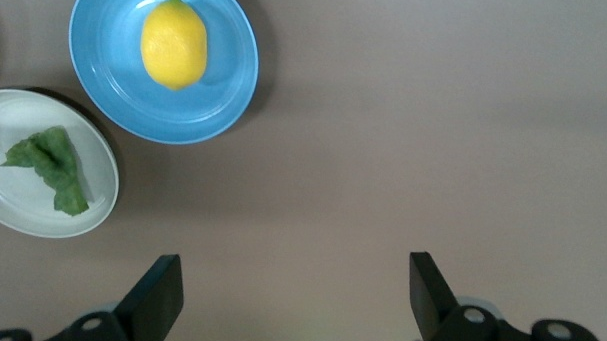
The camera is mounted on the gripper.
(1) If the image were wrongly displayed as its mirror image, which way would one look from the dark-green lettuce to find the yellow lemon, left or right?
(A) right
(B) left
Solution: (B) left
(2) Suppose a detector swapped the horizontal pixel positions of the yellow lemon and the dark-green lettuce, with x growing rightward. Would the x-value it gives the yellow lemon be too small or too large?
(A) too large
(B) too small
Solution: (B) too small
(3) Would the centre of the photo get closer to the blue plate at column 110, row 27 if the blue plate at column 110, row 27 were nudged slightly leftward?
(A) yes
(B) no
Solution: (B) no
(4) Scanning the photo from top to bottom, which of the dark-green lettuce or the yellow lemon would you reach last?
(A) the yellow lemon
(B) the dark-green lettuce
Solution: (B) the dark-green lettuce
